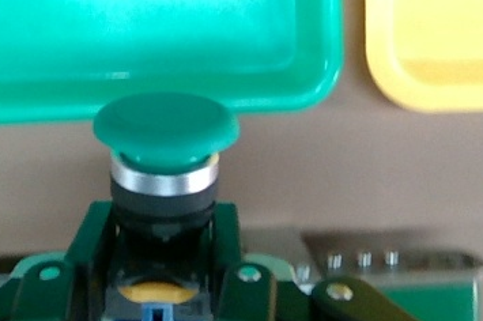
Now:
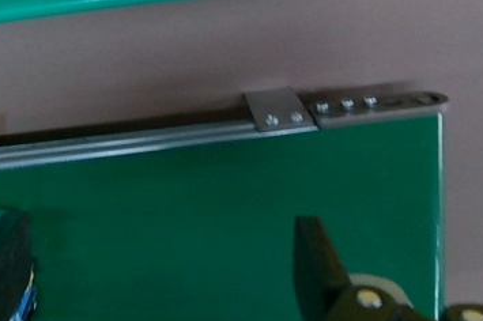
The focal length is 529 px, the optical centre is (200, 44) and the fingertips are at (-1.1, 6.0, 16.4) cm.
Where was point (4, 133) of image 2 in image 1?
out of view
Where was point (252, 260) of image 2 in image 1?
out of view
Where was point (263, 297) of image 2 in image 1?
out of view
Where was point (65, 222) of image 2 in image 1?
out of view
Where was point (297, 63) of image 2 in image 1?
[303, 198]
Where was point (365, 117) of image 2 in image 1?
[385, 281]
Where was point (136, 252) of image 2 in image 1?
out of view
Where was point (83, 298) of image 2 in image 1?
out of view
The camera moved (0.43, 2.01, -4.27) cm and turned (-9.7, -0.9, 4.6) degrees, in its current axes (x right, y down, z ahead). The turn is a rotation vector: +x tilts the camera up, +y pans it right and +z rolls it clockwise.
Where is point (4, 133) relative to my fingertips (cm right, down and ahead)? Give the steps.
Match in image 1: out of view, so can't triangulate
Estimated depth ≈ 37.9 cm
Right of the camera ≈ -14.2 cm
Down from the camera ≈ 6.5 cm
Offset = (right, down, depth) - fingertips = (-14.2, 6.5, 37.9) - (-1.1, 6.0, 16.4) = (-13.1, 0.5, 21.5) cm
If I closed now, would that point be between the fingertips? no
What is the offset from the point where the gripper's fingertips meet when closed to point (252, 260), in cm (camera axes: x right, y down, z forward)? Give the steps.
Match in image 1: out of view, so can't triangulate
Estimated depth ≈ 32.8 cm
Right of the camera = (x - centre x) · depth / focal length = (252 - 200) · 32.8 / 529 = 3.2 cm
Down from the camera = (y - centre y) · depth / focal length = (260 - 44) · 32.8 / 529 = 13.4 cm
Offset = (right, down, depth) - fingertips = (3.2, 13.4, 32.8) - (-1.1, 6.0, 16.4) = (4.3, 7.4, 16.4) cm
If I closed now, would that point be between the fingertips? no
